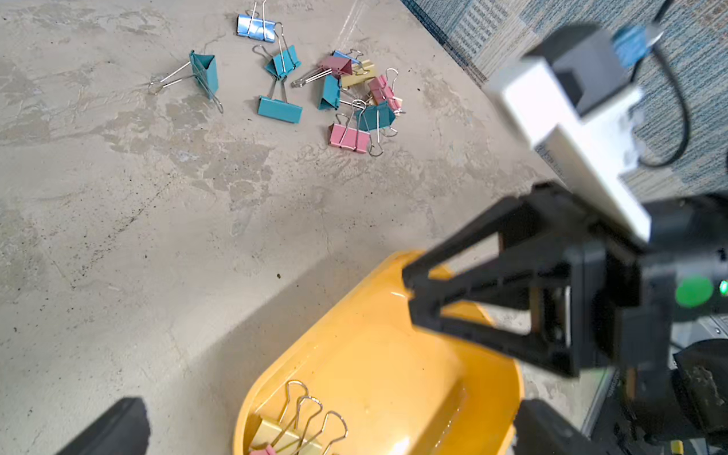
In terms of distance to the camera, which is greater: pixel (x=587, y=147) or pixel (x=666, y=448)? pixel (x=666, y=448)
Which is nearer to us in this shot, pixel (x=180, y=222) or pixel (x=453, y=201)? pixel (x=180, y=222)
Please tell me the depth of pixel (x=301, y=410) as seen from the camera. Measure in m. 0.322
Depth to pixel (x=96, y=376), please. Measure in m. 0.266
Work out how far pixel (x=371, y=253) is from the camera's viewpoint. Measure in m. 0.423
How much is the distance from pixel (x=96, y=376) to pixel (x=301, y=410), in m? 0.154
